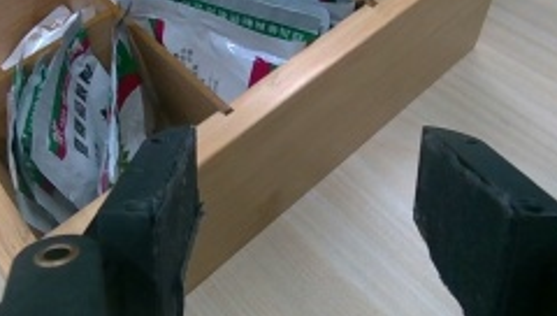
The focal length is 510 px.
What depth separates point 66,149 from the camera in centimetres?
16.0

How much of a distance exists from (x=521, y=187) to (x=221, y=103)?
10.3 centimetres

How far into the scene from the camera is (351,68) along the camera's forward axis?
182 millimetres

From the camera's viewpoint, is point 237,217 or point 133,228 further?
point 237,217

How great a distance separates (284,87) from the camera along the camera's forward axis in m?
0.17

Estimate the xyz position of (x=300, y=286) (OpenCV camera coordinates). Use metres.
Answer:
(0.009, 0.051, 0.205)

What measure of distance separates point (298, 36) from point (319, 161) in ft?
0.18

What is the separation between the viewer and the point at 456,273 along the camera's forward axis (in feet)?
0.29

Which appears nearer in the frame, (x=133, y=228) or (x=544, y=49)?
(x=133, y=228)

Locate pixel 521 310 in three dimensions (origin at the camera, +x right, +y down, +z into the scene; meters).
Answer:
(0.035, 0.022, 0.076)

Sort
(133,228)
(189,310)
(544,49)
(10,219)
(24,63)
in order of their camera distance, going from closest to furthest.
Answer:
(133,228) < (10,219) < (24,63) < (189,310) < (544,49)

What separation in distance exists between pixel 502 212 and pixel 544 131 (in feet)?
0.63

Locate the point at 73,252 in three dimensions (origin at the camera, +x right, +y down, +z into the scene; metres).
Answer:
(-0.028, 0.013, 0.068)

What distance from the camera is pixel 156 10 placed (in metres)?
0.19

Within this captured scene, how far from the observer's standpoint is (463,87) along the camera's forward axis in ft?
0.84

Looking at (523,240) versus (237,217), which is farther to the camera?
(237,217)

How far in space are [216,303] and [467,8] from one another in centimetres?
16.8

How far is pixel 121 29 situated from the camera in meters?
0.18

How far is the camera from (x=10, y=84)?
17.9 centimetres

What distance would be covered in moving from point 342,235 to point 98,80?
4.66 inches

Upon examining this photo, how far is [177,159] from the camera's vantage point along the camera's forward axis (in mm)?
86

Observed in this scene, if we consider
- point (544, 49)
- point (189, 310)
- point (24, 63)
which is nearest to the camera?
point (24, 63)

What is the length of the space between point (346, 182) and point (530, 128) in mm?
92
